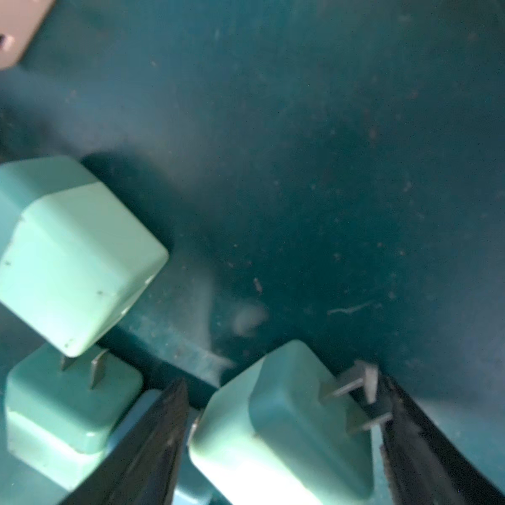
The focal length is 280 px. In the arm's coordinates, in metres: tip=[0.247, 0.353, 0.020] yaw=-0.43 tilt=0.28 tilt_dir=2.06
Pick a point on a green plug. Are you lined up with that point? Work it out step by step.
Green plug: at (265, 442)
Spot straight below the gripper: (290, 403)
Error right in the picture: about -0.003 m
Error up in the picture: about 0.006 m, after correcting for the viewing angle (in raw pixels, the point is below the landing spot)
Picture right, in the arm's axes = (cos(yaw), sin(yaw)) = (cos(-0.43), sin(-0.43)) = (0.909, -0.417)
Picture up, in the arm's axes = (-sin(yaw), cos(yaw)) = (0.417, 0.909)
Move = error right * picture right + error up * picture up = -0.003 * (0.909, -0.417) + 0.006 * (0.417, 0.909) = (0.000, 0.007) m
New position = tip + move = (0.247, 0.353) + (0.000, 0.007) = (0.247, 0.360) m
Distance to move = sqrt(0.000^2 + 0.007^2) = 0.007 m
Lined up (within 0.02 m)? 0.007 < 0.02, so yes
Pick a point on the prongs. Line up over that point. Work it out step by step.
Prongs: at (351, 387)
Spot straight below the gripper: (290, 403)
Error right in the picture: about 0.019 m
Error up in the picture: about 0.014 m
Picture right, in the arm's axes = (cos(yaw), sin(yaw)) = (cos(-0.43), sin(-0.43)) = (0.909, -0.417)
Picture up, in the arm's axes = (-sin(yaw), cos(yaw)) = (0.417, 0.909)
Move = error right * picture right + error up * picture up = 0.019 * (0.909, -0.417) + 0.014 * (0.417, 0.909) = (0.023, 0.005) m
New position = tip + move = (0.247, 0.353) + (0.023, 0.005) = (0.270, 0.358) m
Distance to move = sqrt(0.023^2 + 0.005^2) = 0.024 m
Lined up before moving (within 0.02 m)? 0.024 >= 0.02, so no
